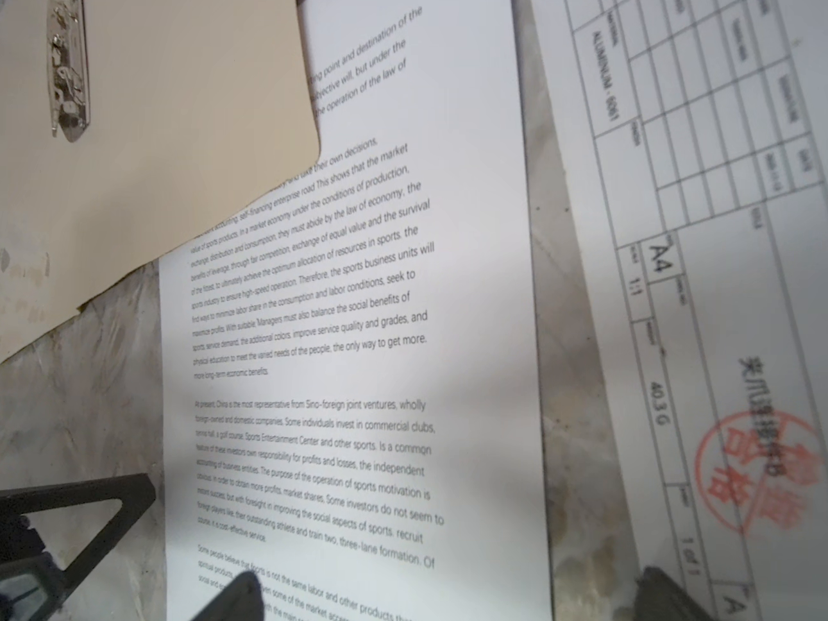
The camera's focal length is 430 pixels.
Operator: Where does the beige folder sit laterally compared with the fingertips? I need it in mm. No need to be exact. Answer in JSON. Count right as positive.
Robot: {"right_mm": -115}
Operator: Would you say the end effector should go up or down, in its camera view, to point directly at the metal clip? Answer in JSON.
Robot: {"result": "up"}
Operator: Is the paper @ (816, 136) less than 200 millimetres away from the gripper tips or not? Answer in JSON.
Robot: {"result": true}
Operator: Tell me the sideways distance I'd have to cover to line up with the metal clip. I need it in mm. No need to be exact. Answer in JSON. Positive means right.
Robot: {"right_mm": -270}
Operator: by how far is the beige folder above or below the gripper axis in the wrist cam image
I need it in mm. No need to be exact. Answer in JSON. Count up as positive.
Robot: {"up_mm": 80}
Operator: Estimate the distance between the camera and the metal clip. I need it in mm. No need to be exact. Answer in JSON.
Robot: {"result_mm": 307}
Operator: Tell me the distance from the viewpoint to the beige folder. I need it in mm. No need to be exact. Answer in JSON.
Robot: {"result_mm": 204}
